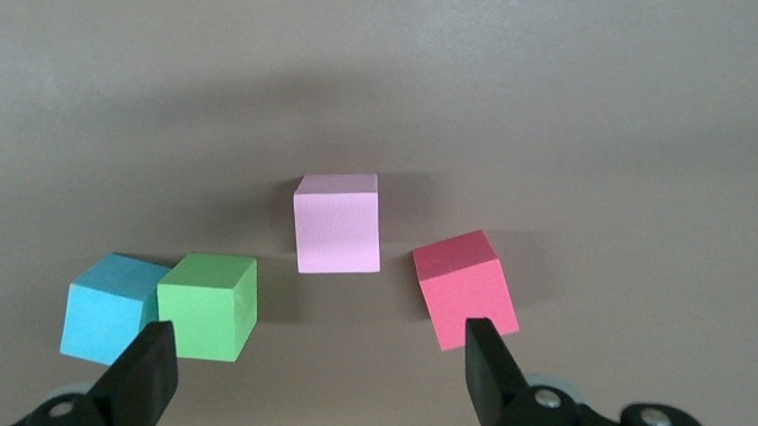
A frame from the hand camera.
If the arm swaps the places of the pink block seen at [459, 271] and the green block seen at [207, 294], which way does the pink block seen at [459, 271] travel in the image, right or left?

left

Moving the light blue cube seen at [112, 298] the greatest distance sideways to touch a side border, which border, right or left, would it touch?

right

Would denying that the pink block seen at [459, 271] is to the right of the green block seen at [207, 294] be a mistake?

yes

